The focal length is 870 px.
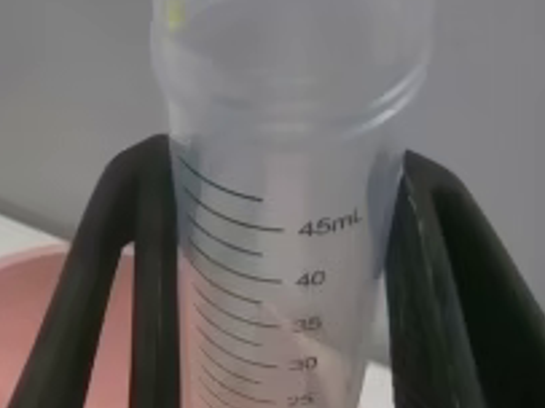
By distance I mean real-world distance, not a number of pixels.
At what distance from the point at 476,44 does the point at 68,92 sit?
0.136 meters

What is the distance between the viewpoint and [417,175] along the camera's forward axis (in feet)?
0.381

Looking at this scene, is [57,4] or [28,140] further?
[28,140]

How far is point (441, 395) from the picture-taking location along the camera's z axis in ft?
0.296

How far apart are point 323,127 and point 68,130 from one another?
0.220m

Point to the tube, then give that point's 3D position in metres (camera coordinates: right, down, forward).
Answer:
(280, 312), at (0.001, 0.015, 0.121)

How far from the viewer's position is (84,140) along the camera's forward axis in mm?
311

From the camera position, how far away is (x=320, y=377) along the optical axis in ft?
0.431

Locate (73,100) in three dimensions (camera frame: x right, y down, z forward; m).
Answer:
(-0.069, -0.036, 0.299)

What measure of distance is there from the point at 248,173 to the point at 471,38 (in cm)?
19.5

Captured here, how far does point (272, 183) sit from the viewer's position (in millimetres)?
108

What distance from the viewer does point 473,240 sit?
0.343ft

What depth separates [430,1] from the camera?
27.4cm

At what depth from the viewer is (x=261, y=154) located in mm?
106

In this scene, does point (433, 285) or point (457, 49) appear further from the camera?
point (457, 49)

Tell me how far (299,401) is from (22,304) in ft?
0.419

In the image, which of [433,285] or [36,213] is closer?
[433,285]

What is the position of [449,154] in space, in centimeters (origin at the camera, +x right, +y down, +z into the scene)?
(6.3, -1.8, 31.9)
